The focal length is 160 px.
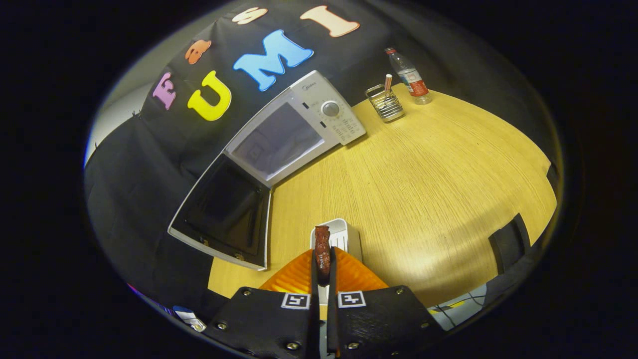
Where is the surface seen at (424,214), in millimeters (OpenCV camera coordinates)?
(151, 48, 207)

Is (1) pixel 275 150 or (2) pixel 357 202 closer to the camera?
(2) pixel 357 202

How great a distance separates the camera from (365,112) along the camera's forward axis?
1.750 ft

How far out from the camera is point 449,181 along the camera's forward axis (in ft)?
0.671

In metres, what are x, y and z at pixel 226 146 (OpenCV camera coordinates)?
(-0.307, -0.142, 0.437)

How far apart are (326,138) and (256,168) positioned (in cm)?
27.5

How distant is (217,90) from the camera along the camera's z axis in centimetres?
59.9

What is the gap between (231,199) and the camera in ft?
1.217

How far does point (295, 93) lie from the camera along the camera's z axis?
32.0 cm

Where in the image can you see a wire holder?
(385, 103)

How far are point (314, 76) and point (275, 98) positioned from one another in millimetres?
121

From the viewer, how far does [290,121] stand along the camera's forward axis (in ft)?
1.374

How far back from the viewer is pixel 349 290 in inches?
2.95

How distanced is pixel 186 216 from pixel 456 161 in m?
0.511

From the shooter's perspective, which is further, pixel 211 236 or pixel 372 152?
pixel 372 152

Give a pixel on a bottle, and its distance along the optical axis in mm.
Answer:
(408, 77), 296 mm

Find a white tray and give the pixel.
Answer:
(344,235)

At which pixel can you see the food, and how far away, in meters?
(322, 249), 0.117 meters

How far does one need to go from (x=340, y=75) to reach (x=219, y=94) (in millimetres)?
650

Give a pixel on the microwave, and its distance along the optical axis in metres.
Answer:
(299, 132), 0.456 metres

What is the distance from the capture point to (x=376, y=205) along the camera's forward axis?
0.914 feet

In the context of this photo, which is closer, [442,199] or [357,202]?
[442,199]

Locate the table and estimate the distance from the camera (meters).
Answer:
[424, 189], 0.231 meters
